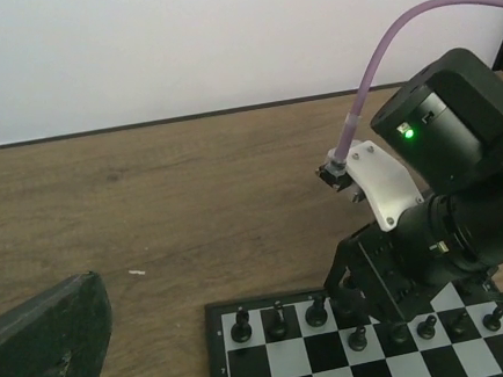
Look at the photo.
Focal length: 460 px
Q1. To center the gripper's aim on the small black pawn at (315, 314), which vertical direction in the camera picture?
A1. down

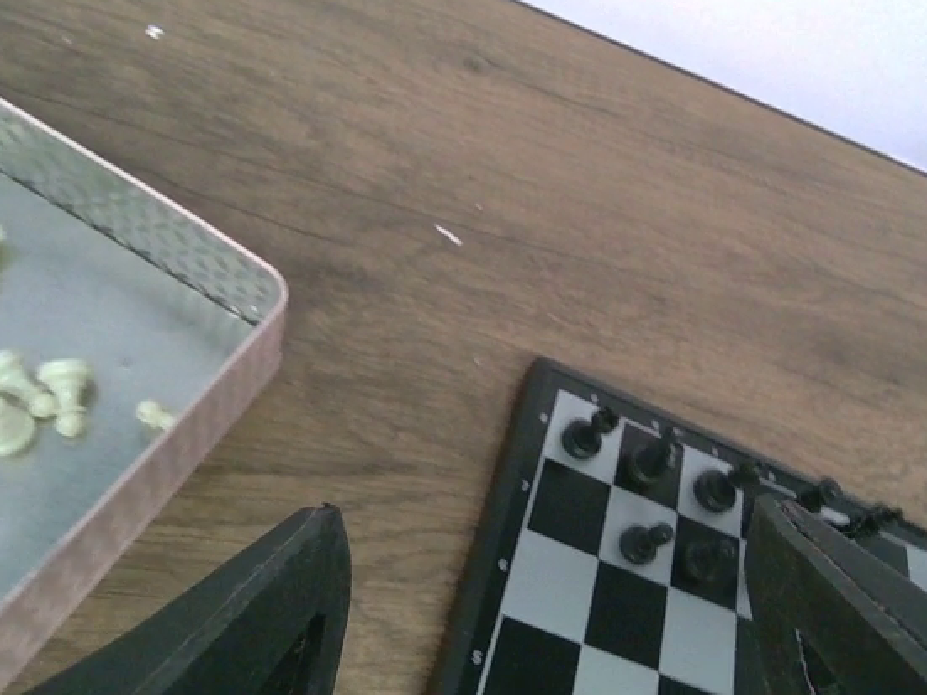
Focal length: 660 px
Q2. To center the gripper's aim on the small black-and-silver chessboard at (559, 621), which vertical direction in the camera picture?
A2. down

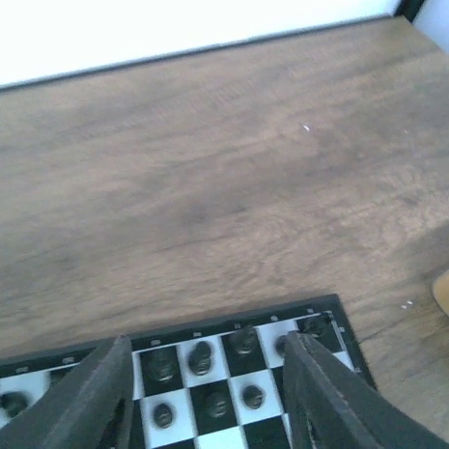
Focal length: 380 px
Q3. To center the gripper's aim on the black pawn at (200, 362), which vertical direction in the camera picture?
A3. down

